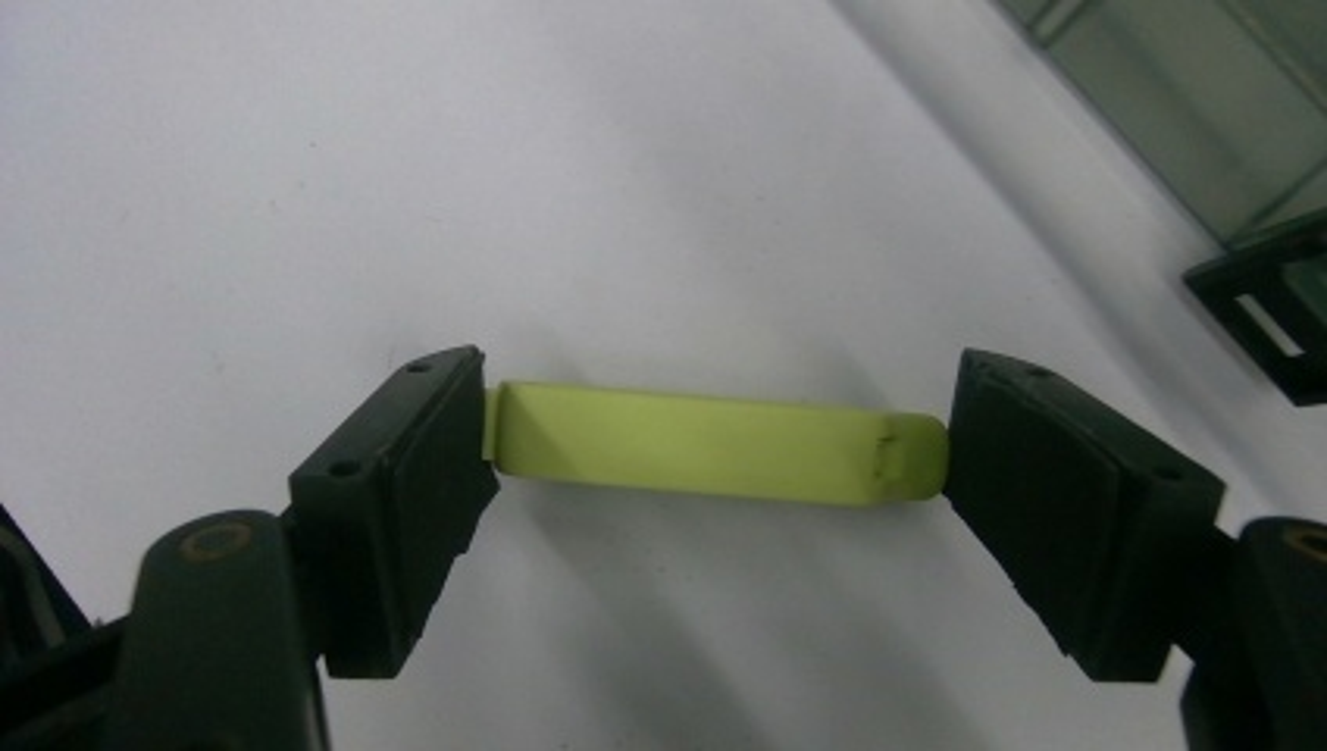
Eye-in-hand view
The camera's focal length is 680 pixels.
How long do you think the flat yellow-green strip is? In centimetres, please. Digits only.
6.2
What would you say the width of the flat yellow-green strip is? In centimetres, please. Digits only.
1.2
